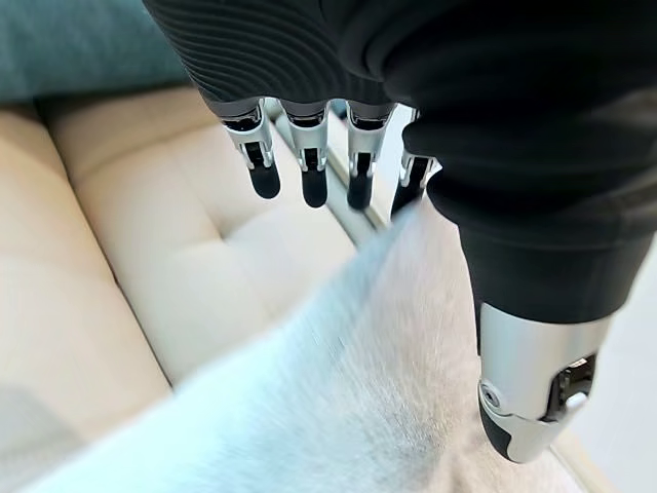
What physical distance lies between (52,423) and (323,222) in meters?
0.451

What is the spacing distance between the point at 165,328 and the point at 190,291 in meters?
0.063

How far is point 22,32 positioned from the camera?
377 millimetres

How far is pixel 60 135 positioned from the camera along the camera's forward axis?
1.797ft

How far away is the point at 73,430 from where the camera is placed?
0.311 m

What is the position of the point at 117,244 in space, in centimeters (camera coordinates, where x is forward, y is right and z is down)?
(50.7, -34.5, -3.3)

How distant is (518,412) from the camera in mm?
76

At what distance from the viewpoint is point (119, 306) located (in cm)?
46.6

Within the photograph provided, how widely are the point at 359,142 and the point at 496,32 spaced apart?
122 millimetres

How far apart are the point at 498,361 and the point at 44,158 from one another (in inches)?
26.51

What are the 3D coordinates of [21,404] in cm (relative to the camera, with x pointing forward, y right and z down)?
(28.3, -28.1, 12.3)

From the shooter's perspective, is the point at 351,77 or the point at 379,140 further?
the point at 379,140

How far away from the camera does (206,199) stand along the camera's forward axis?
56.0 centimetres

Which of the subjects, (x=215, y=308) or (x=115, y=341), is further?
(x=215, y=308)

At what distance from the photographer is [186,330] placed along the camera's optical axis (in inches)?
18.83

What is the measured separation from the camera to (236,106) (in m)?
0.107

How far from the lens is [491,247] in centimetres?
5.8

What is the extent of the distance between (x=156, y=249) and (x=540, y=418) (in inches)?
21.84

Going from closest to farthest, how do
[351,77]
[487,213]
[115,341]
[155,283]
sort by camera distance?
[487,213], [351,77], [115,341], [155,283]

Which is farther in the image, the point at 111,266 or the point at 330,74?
the point at 111,266

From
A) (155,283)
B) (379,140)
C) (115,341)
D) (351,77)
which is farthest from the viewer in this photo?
(155,283)

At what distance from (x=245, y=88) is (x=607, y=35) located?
78 millimetres

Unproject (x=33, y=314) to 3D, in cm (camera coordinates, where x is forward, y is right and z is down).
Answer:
(33.9, -32.0, 5.2)
